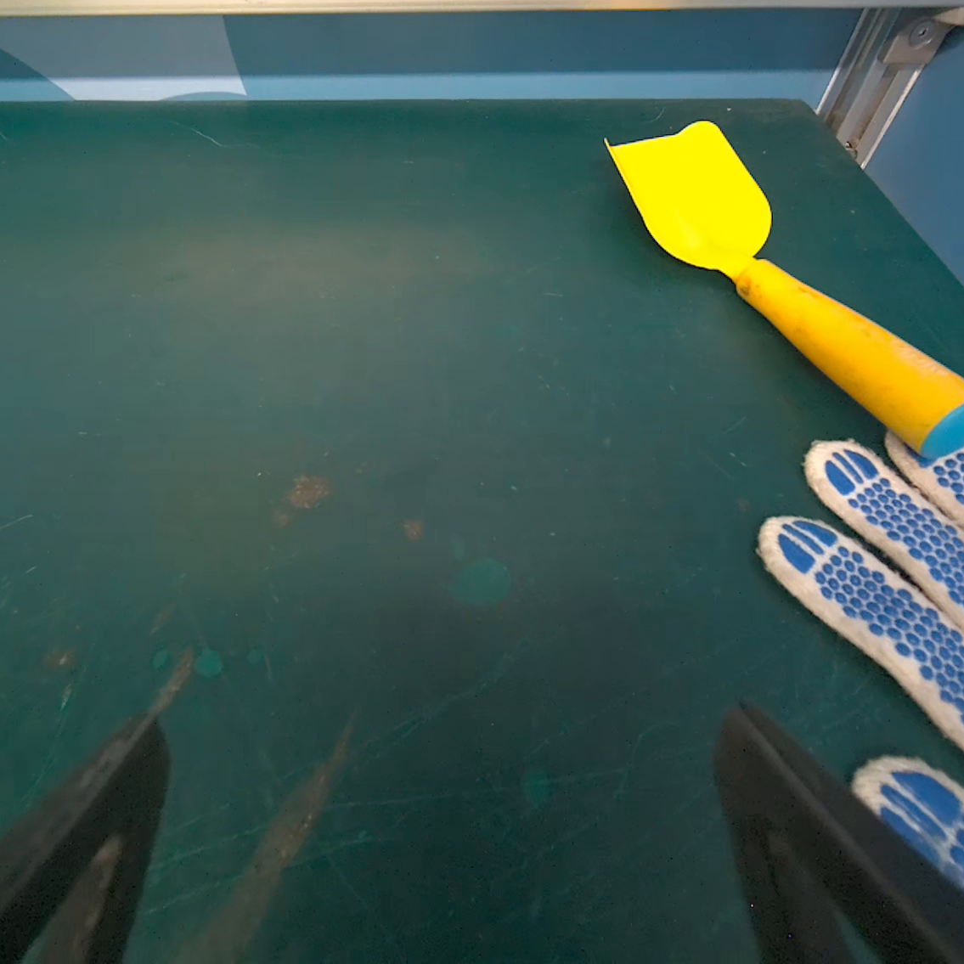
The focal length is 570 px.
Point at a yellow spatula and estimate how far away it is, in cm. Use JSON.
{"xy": [701, 201], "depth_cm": 28.8}
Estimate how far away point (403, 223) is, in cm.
31.1
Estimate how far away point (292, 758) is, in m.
0.159
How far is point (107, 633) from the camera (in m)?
0.178
